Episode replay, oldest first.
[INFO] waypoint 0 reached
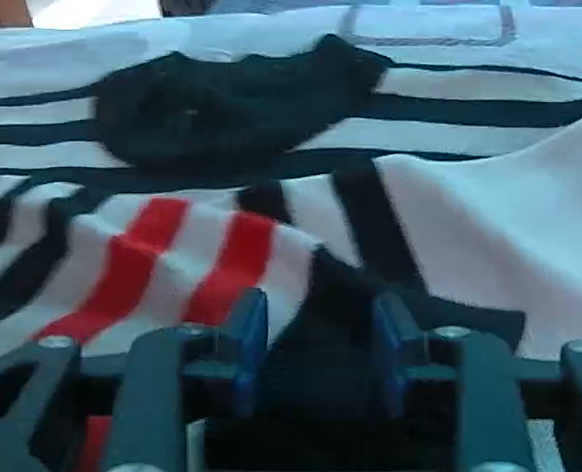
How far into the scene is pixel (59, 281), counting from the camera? 20.7 centimetres.
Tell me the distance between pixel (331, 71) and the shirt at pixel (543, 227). 14.1 centimetres.
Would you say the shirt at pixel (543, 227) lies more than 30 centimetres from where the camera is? No.
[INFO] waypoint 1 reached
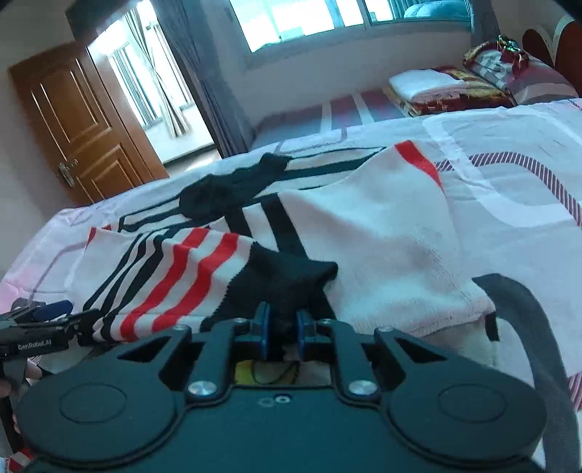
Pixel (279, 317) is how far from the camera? 13.6 centimetres.
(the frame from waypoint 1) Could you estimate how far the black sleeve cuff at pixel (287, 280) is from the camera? 16.3 centimetres.
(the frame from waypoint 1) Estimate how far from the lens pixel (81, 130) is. 136.2 centimetres.
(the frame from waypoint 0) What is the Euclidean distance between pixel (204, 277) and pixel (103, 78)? 17.4 centimetres.
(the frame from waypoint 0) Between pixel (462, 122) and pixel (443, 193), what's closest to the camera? Pixel (443, 193).
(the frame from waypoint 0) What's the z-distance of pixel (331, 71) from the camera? 29.3 centimetres.
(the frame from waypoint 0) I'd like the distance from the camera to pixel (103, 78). 32.2 centimetres.
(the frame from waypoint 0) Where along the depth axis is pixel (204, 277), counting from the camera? 20.2 centimetres.
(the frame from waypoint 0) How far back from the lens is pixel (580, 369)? 8.0 centimetres.
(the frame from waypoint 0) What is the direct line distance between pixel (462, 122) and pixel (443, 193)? 5.5 centimetres.
